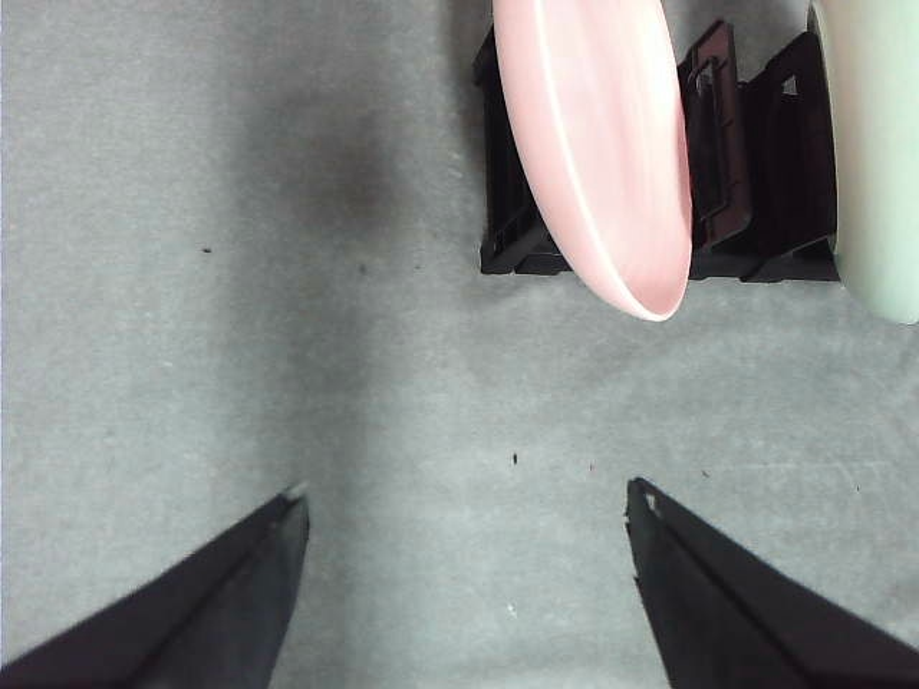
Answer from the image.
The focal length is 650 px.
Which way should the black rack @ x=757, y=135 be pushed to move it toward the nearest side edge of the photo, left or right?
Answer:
right
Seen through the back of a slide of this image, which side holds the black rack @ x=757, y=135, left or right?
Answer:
left
